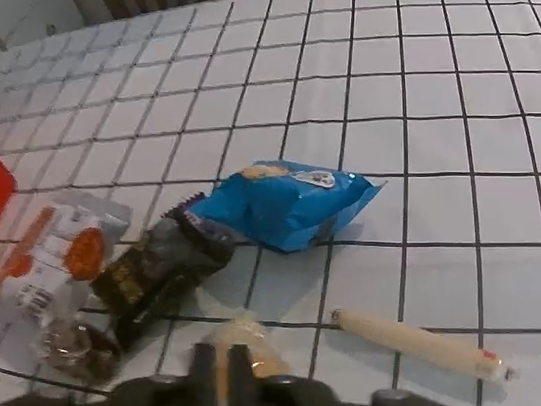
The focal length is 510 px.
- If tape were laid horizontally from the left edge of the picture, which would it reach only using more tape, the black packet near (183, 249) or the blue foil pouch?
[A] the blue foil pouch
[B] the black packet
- A
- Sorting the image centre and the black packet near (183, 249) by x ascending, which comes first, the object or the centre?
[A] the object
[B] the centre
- A
